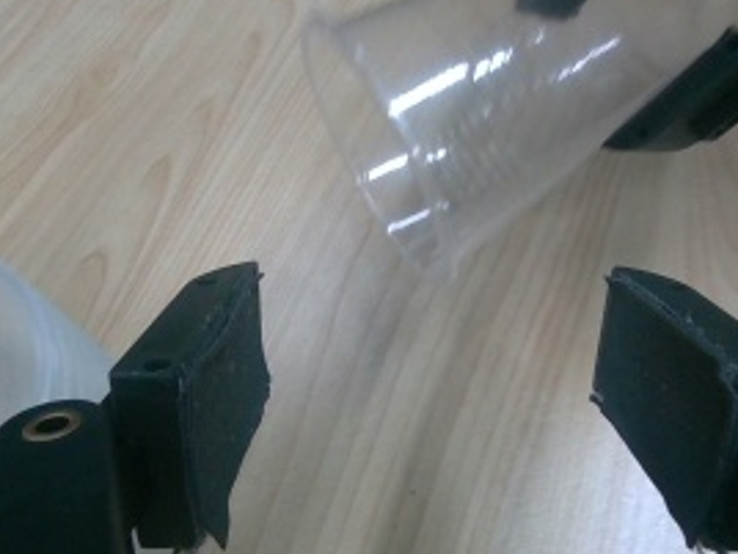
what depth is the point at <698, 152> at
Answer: 0.232 m
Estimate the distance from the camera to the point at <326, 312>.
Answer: 0.209 m
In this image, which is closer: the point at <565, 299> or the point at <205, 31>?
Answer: The point at <565, 299>
